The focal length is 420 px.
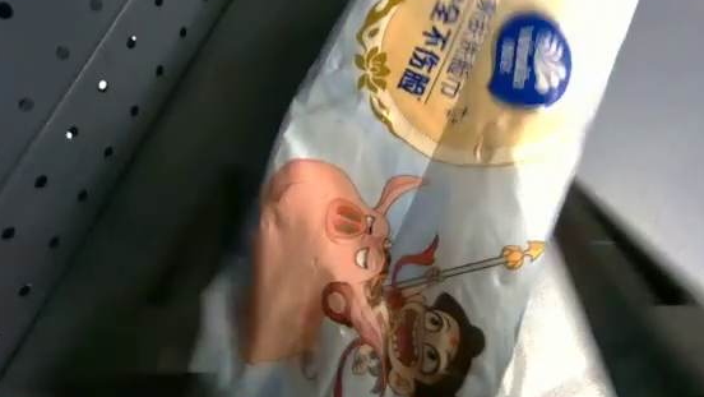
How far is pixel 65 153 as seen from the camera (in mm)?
182

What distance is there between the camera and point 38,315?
7.86 inches

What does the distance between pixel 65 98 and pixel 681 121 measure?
259 mm

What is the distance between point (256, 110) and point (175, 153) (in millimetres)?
47

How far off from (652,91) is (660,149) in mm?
28

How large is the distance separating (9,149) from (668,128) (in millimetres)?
267

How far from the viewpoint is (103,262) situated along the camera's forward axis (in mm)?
204

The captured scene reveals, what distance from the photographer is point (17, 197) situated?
0.561 feet

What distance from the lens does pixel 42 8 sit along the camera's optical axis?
0.155m

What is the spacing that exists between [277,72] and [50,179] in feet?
0.382

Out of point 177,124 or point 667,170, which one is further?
point 177,124

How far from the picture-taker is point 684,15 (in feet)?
0.613

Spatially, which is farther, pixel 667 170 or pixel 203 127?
pixel 203 127

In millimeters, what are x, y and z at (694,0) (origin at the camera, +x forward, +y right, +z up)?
(188, 157, 91)

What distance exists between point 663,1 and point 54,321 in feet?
1.061

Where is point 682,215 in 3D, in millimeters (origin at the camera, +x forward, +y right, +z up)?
(165, 133, -7)

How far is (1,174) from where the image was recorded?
16.3cm

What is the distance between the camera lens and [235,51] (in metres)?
0.228

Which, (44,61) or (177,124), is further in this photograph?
(177,124)

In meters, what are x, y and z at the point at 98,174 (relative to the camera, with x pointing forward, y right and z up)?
(0.200, -0.121, 0.012)

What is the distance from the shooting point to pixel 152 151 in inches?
8.50
